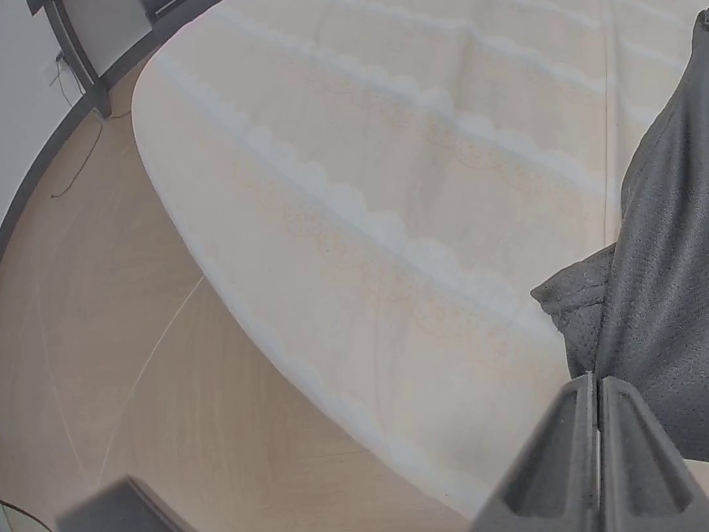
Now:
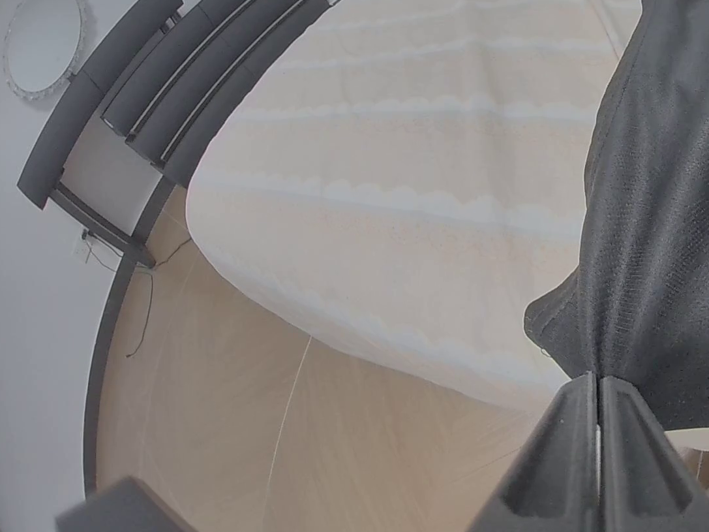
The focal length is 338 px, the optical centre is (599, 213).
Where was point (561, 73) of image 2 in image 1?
[537, 99]
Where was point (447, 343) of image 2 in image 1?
[300, 361]
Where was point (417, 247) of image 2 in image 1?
[304, 241]
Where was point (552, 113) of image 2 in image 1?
[507, 141]
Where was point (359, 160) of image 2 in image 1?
[292, 114]
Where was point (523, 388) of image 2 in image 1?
[364, 441]
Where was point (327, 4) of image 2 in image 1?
out of view
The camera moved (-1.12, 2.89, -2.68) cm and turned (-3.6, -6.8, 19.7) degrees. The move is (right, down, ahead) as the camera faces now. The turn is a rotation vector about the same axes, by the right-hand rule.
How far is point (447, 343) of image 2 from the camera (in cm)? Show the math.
Same point in image 1: (300, 361)
Lens distortion: too large to triangulate
Estimated depth ≈ 15.2 cm
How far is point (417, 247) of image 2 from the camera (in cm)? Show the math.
Same point in image 1: (304, 241)
Lens distortion: too large to triangulate
Estimated depth ≈ 16.9 cm
